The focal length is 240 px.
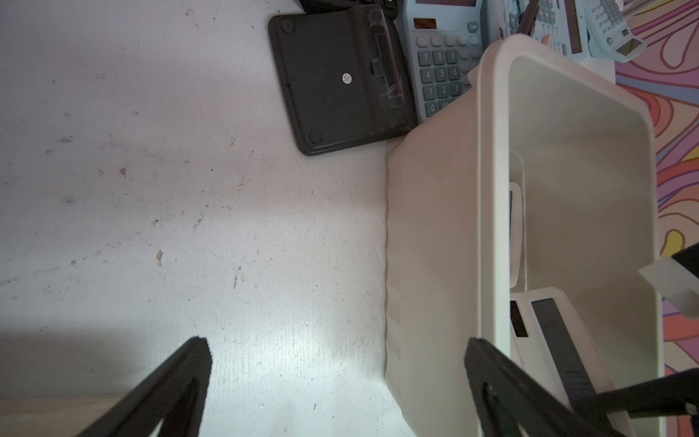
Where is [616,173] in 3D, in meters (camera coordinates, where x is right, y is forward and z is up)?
(0.262, 0.240, 0.038)

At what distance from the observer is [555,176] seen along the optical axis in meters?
0.283

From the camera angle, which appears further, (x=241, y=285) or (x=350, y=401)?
(x=350, y=401)

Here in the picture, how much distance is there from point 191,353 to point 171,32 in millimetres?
227

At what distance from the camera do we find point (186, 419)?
0.250 feet

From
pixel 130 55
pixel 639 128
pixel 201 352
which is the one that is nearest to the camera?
pixel 201 352

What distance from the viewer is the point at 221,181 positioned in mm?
202

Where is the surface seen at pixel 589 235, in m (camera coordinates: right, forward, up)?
(0.248, 0.253, -0.020)

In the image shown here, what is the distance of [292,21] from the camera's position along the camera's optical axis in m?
0.218

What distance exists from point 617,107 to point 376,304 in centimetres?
26.1

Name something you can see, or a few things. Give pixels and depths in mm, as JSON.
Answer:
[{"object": "box", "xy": [492, 189], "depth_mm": 134}]

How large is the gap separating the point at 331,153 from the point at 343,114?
0.036 metres

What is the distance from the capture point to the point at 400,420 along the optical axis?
10.46 inches

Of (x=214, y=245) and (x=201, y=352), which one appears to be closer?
(x=201, y=352)

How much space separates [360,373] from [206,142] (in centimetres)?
24.8

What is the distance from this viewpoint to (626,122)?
8.59 inches

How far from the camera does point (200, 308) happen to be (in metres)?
0.193

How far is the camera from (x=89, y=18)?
0.172 meters
